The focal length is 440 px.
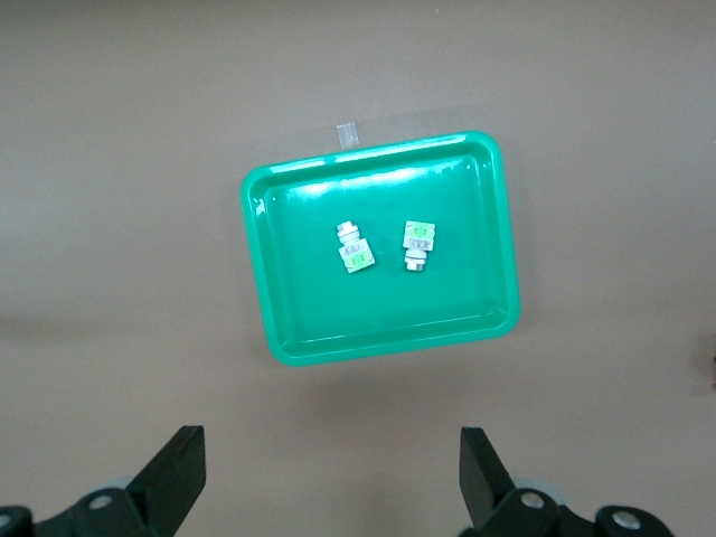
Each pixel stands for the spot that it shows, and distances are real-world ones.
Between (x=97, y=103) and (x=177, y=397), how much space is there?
42.0 centimetres

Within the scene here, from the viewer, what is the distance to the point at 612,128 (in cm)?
55.3

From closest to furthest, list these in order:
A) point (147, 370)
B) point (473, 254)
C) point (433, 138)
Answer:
point (433, 138) < point (473, 254) < point (147, 370)

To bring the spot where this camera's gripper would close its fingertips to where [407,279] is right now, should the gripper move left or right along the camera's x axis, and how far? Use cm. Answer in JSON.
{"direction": "right", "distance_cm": 7.3}

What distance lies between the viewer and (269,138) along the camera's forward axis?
569 mm

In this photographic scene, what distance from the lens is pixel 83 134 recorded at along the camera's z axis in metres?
0.579

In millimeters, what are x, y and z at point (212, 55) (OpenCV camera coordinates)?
(-194, -282, 557)

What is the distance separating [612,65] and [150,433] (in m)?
0.811

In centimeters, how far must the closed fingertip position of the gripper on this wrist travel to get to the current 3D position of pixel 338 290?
43.4

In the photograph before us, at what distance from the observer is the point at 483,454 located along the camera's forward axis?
0.423 feet

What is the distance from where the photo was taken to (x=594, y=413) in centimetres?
60.9

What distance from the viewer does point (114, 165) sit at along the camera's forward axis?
22.95 inches

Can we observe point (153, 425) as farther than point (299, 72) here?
Yes

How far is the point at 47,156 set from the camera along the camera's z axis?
58.5 centimetres

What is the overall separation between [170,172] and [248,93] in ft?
0.491

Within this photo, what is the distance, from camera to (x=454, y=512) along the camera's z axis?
639 millimetres

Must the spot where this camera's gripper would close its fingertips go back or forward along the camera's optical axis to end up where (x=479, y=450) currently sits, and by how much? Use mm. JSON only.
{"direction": "back", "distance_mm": 32}

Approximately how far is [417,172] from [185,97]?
1.054 feet

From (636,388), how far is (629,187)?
279 mm

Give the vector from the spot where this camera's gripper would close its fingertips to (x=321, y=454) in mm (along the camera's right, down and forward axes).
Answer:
(-48, 204, 471)

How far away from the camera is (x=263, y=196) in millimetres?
564

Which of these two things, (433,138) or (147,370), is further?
(147,370)

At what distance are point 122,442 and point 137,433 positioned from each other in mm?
28

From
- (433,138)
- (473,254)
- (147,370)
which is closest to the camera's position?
(433,138)

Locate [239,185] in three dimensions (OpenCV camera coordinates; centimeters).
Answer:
(-16.3, -11.8, 58.1)

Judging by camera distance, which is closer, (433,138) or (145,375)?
(433,138)

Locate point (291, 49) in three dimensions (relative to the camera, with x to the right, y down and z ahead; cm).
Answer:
(-9.0, -28.7, 55.3)
